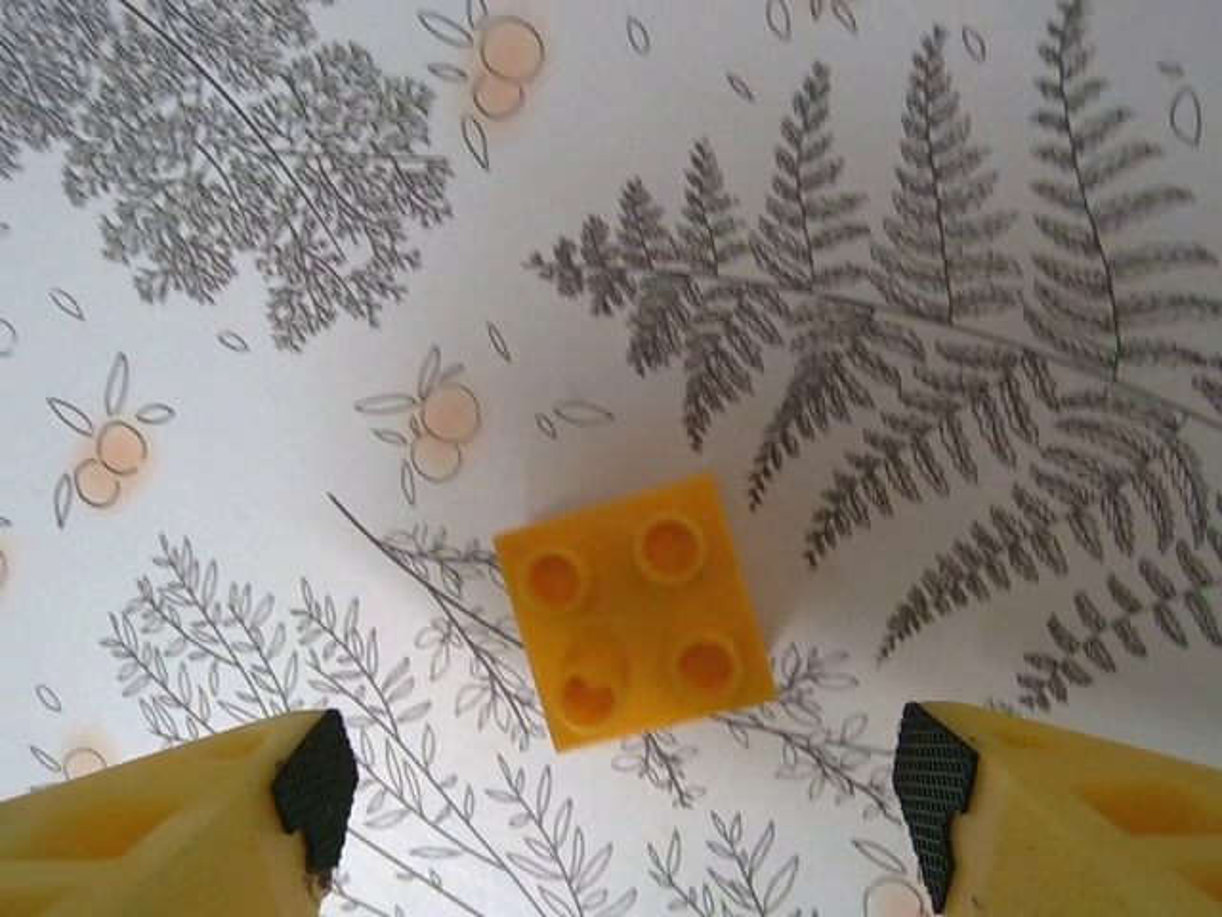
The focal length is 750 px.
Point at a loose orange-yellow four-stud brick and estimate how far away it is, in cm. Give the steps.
Position in the image: (636, 612)
Opposite edges: (603, 504), (667, 726)
Size in pixels = sqrt((667 - 603)^2 + (726 - 504)^2) = 231 px
Physical size ≈ 3.1 cm
Depth = focal length * physical size / size in pixels = 750 * 3.1 / 231 = 10.1 cm
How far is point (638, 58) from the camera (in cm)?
11.8
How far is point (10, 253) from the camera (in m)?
0.133
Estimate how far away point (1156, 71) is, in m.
0.108
